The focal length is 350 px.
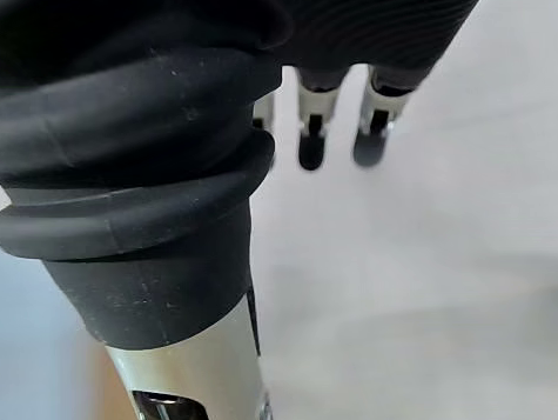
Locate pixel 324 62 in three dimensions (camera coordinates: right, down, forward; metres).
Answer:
(0.011, -0.036, 0.088)

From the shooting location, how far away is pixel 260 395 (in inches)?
4.48

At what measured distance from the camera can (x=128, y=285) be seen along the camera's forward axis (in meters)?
0.073

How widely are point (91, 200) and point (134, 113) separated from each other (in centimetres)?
1.9

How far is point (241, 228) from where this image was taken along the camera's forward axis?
0.272ft

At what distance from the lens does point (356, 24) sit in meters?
0.072

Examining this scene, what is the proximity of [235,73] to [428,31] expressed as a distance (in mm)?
50

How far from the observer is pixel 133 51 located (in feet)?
0.163

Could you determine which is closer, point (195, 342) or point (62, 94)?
point (62, 94)

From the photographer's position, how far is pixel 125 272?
7.1 centimetres

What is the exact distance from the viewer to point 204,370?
9.2cm

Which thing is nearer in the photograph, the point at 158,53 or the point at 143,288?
the point at 158,53

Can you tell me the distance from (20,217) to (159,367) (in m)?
0.048

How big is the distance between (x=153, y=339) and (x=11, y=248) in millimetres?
36

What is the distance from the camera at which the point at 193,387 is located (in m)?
0.093

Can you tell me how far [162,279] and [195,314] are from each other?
0.013m

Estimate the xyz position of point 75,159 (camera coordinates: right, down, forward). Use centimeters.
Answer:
(-3.1, -0.8, 5.2)

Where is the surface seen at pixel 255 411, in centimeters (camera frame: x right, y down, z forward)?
(-0.7, 6.3, 11.2)

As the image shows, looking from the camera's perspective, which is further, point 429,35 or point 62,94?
point 429,35

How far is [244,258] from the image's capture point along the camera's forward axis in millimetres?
89

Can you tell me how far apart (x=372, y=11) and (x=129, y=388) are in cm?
10.5
